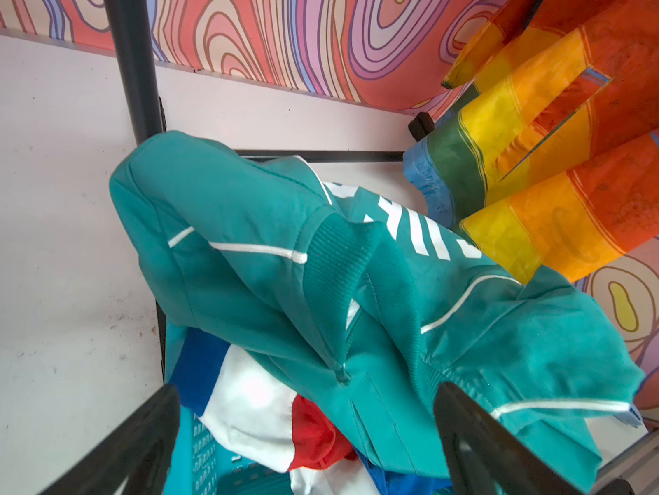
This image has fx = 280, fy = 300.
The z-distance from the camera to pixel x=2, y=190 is 275 millimeters.
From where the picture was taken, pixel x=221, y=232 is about 136 millimeters away.
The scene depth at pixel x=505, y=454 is 68 millimeters.
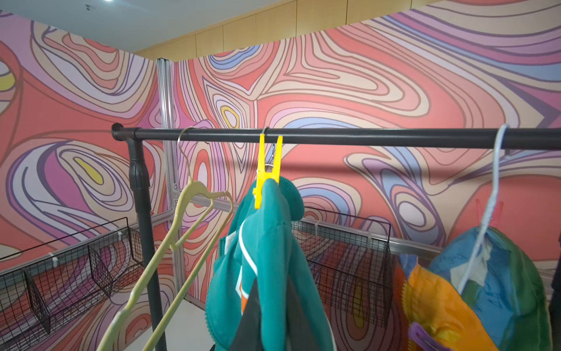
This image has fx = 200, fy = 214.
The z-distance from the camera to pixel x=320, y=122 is 545 millimeters.
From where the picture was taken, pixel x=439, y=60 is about 408 millimeters away.
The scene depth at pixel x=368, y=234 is 498 millimeters.
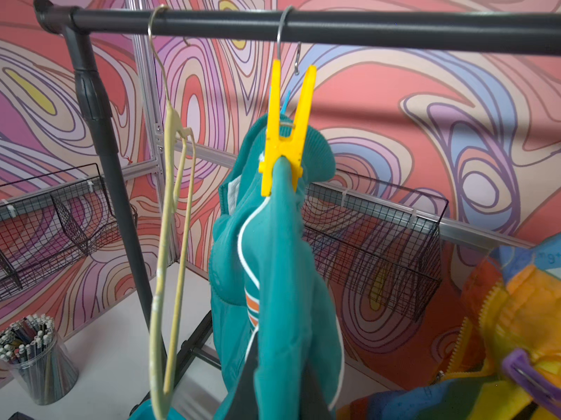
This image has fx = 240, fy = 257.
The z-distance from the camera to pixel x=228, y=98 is 597 millimeters.
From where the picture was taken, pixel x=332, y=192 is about 516 millimeters away.
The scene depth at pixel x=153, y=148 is 746 millimeters.
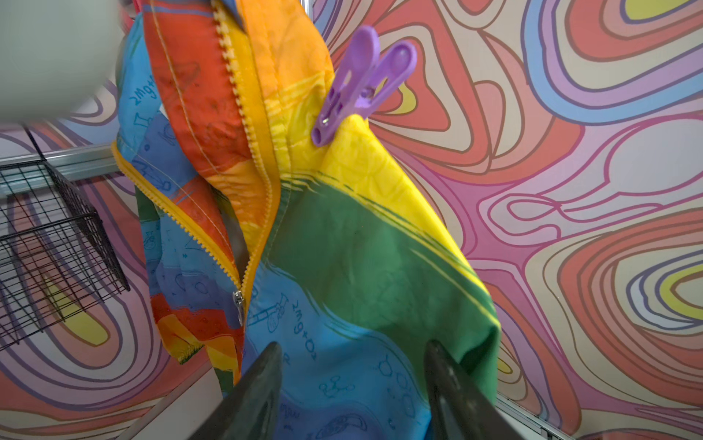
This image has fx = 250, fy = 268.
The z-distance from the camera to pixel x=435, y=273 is 92 millimeters.
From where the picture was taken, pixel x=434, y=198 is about 480 millimeters away.
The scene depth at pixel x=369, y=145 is 97 millimeters.
